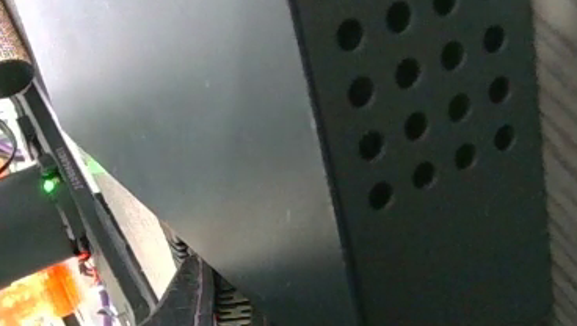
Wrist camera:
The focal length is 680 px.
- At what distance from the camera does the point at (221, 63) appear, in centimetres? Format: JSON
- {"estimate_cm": 7.3}
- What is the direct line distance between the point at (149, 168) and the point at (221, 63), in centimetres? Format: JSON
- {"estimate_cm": 4.9}
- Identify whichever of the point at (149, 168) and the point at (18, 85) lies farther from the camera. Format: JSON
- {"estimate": "point at (18, 85)"}
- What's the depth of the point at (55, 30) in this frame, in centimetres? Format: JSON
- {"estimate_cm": 13.9}
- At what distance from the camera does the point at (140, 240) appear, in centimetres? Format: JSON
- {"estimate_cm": 32.9}
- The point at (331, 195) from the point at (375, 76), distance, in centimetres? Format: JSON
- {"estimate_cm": 1.2}
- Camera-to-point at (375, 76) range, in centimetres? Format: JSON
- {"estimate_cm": 6.1}
